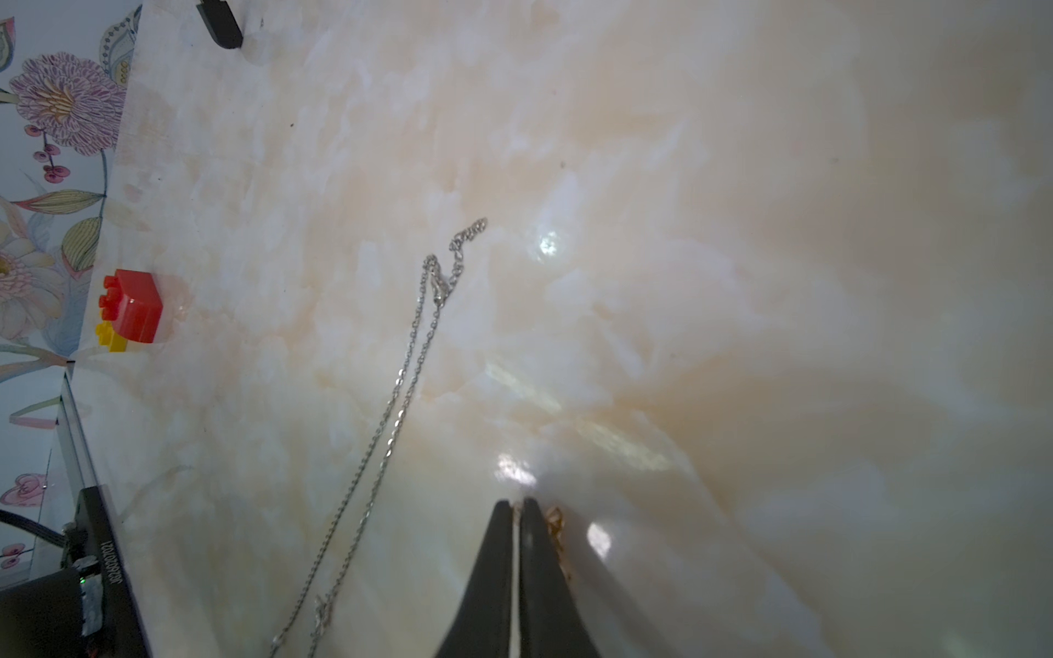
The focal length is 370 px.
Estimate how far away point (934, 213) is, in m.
0.06
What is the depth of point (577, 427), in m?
0.09
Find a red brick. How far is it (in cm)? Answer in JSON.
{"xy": [134, 310], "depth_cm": 26.5}
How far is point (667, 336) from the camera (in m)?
0.08
